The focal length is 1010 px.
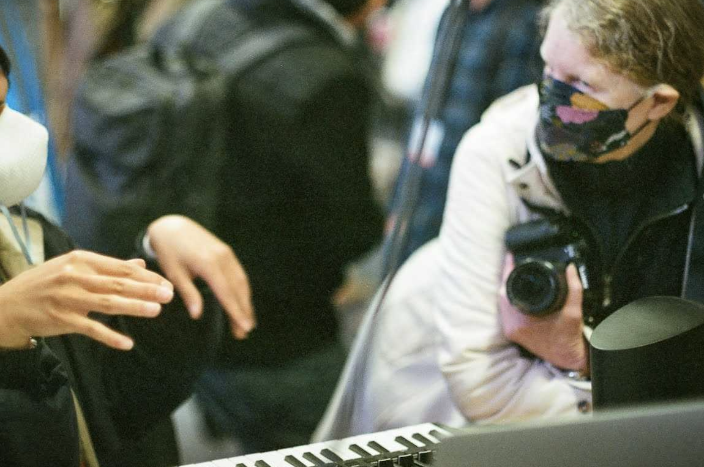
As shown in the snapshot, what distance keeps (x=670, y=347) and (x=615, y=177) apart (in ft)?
2.03

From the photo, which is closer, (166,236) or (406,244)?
(166,236)

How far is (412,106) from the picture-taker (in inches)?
95.9

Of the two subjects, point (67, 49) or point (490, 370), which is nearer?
point (67, 49)

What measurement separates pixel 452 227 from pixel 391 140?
9.9 inches

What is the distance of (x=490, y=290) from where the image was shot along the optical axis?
2349 mm

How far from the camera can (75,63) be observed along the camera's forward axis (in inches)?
77.4

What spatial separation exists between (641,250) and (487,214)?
0.39m

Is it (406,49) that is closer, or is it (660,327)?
(660,327)

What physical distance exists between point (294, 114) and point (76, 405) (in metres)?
0.79

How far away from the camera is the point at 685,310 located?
194cm

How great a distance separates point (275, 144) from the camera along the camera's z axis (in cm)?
225

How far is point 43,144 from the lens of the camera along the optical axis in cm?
184

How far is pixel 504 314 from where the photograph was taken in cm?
236

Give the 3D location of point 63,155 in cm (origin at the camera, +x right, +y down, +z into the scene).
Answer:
(-56, -15, 194)

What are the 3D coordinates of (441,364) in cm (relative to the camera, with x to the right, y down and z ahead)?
(21, 31, 238)

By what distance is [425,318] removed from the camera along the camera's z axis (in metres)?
2.45

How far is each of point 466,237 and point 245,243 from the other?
520mm

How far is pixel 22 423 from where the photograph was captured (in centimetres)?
178

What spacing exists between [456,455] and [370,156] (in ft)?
3.97

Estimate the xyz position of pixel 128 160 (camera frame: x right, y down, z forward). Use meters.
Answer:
(-0.45, -0.15, 2.04)
